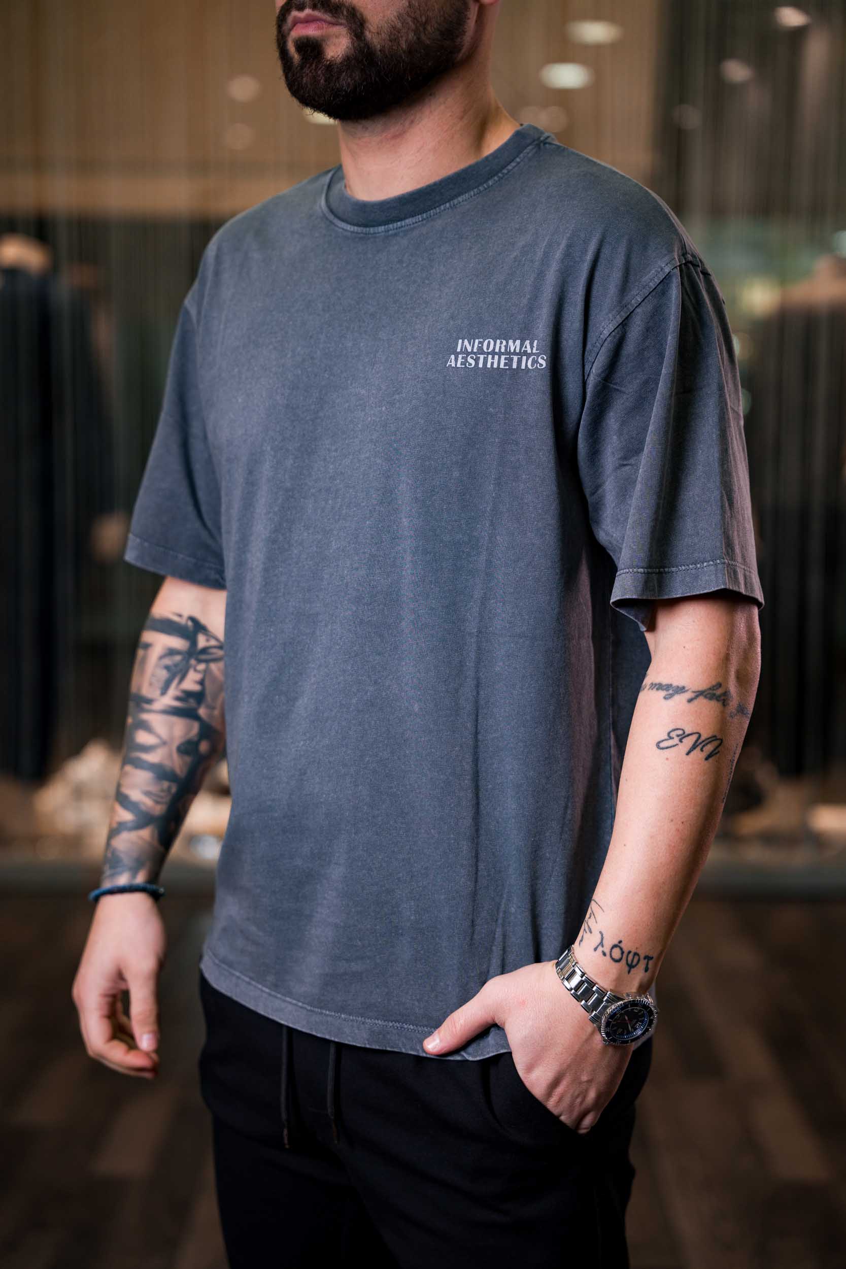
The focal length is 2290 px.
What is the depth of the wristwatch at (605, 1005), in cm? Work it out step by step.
Opposite edges: (555, 965), (654, 1027)
Real size ≈ 8.4 cm
Size in pixels = sqrt((654 - 555)^2 + (1027 - 965)^2) = 117 px
Distance from the camera = focal length * real size / size in pixels = 2290 * 8.4 / 117 = 164.4 cm
